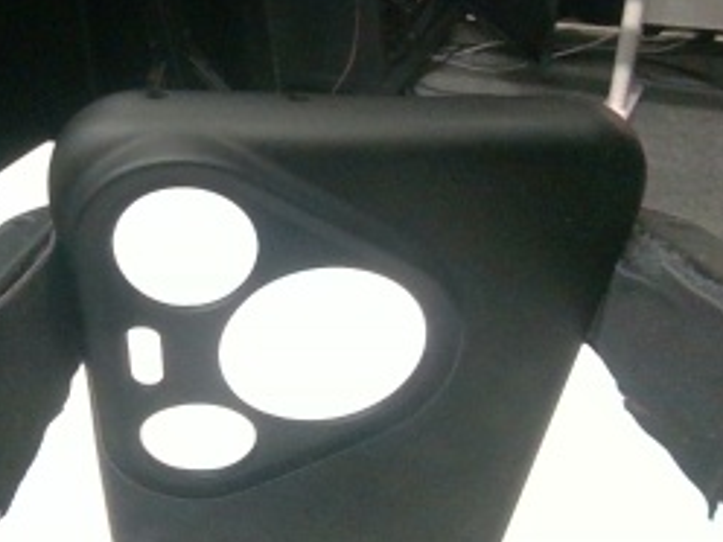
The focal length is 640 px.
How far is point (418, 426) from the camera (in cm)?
9.3
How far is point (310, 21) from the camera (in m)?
1.550
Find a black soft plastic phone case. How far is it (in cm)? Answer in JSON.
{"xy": [464, 196], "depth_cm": 7.8}
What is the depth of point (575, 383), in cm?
33.8
